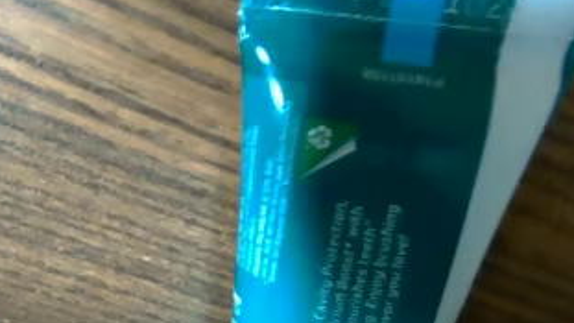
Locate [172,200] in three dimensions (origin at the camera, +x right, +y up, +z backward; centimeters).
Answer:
(-1.4, -0.5, -7.4)

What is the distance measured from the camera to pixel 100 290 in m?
0.078

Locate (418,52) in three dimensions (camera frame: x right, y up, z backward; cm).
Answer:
(1.2, 1.0, -6.0)

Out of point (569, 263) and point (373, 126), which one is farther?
point (569, 263)

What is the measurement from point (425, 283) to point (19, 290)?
5.2cm

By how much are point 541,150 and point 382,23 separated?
3.1 cm

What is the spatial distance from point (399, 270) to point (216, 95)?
0.092 ft

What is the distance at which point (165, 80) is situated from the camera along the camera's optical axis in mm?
68

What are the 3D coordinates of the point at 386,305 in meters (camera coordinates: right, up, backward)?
(0.011, -0.016, -0.066)

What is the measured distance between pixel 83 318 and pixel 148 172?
0.99 inches

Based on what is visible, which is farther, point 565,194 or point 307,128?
point 565,194

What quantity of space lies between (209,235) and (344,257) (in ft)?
0.067

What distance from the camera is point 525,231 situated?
84 mm

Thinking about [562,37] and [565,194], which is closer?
[562,37]

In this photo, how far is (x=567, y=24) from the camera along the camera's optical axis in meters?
0.061

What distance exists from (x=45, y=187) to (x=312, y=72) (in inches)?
1.40

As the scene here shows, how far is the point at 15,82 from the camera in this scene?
0.213 feet

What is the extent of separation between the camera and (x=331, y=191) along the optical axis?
6.3 centimetres

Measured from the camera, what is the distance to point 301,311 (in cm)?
6.7

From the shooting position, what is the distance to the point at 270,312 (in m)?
0.068

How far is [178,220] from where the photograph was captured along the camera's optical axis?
76 mm
